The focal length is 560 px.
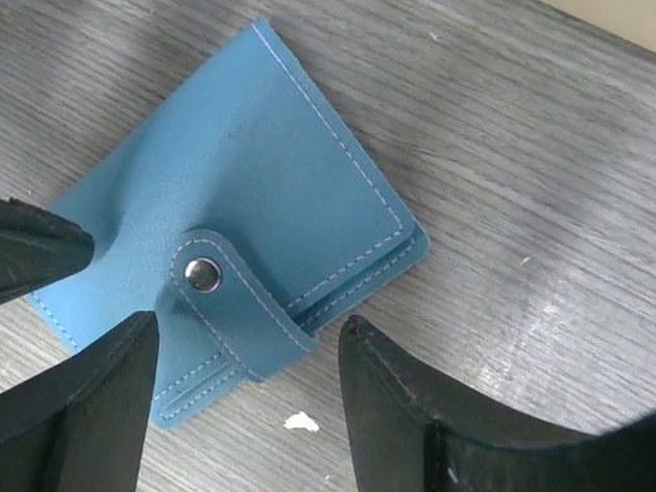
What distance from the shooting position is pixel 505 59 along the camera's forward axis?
0.508ft

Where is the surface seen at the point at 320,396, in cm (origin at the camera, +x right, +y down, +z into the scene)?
(-0.3, 4.7, 17.3)

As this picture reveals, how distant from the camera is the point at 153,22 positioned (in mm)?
163

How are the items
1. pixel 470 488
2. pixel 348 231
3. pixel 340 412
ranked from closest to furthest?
pixel 470 488 → pixel 348 231 → pixel 340 412

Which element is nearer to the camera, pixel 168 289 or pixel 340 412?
pixel 168 289

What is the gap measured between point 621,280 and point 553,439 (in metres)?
0.105

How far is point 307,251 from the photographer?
0.491ft

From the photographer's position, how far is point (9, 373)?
0.185 meters

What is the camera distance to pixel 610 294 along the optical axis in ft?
0.525

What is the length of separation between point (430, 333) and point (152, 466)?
0.105 m

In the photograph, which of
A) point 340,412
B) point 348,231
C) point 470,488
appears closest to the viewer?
point 470,488

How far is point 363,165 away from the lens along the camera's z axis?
147mm

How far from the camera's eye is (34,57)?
16.8 cm

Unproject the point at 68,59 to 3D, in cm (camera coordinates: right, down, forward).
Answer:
(-8.2, -5.9, 16.7)

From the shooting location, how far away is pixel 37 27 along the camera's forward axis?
16.7 centimetres

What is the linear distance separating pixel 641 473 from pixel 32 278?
0.127 m

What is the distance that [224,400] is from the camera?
0.580 feet

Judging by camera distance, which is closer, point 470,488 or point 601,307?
point 470,488

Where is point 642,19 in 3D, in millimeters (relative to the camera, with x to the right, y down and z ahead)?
(66, -48, 128)

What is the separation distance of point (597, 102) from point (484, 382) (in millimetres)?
81

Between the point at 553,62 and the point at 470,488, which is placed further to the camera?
the point at 553,62

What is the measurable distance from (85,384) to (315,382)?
0.306 ft

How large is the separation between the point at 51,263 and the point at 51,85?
0.241ft
